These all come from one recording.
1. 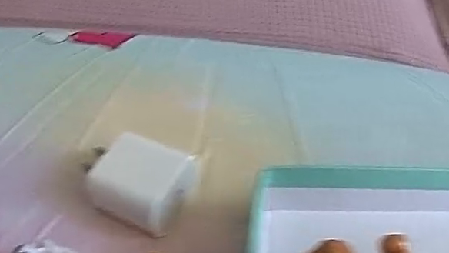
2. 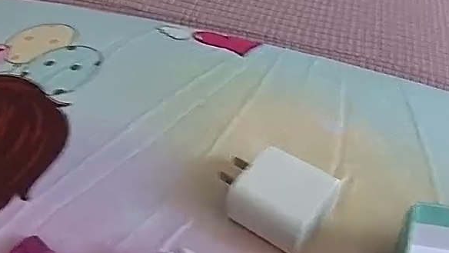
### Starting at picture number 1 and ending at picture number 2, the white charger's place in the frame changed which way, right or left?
Right.

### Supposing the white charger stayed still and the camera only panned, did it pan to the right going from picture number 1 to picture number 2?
No.

